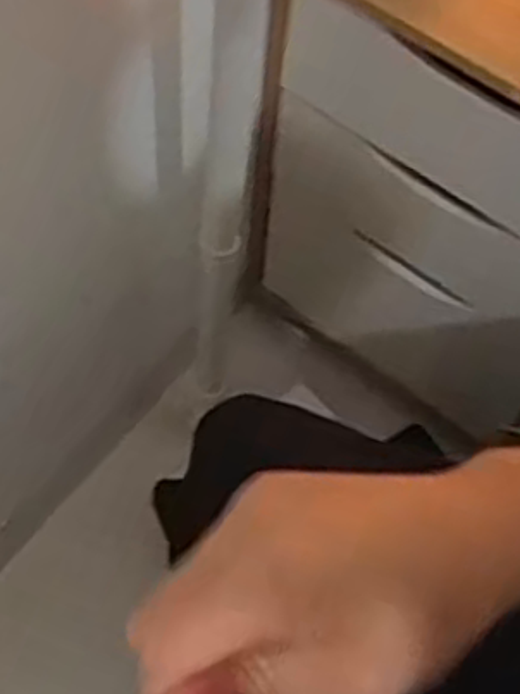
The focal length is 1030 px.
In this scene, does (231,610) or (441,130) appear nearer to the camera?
(231,610)

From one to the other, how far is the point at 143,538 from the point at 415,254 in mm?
462

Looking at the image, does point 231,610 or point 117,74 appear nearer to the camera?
point 231,610

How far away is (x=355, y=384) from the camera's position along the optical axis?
1254 millimetres

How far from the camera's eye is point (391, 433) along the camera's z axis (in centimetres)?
126.8

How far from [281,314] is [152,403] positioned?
211 mm

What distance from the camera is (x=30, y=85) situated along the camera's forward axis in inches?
31.29

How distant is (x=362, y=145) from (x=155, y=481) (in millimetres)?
468

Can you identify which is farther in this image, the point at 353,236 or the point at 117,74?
the point at 353,236

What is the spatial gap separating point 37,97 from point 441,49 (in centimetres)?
32.1

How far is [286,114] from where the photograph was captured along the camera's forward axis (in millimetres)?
995

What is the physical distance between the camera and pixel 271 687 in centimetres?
32.2

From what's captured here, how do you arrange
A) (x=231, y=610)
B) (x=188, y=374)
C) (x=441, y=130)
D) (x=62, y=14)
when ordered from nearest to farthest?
1. (x=231, y=610)
2. (x=62, y=14)
3. (x=441, y=130)
4. (x=188, y=374)

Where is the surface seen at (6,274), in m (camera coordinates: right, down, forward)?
(-0.229, -0.065, 0.925)

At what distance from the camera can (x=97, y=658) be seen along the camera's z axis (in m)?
1.187

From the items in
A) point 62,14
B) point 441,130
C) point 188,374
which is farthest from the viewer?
point 188,374

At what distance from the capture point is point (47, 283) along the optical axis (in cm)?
94.9

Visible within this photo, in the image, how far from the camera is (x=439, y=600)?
0.331 metres

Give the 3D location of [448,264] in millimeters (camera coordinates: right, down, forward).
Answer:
(184, -81, 1008)

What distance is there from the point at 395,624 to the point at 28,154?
24.70 inches

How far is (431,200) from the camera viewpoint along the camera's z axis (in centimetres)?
95.5

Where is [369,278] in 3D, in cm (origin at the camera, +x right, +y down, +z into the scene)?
(11.7, -7.4, 110.9)

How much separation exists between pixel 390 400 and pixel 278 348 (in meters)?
0.161
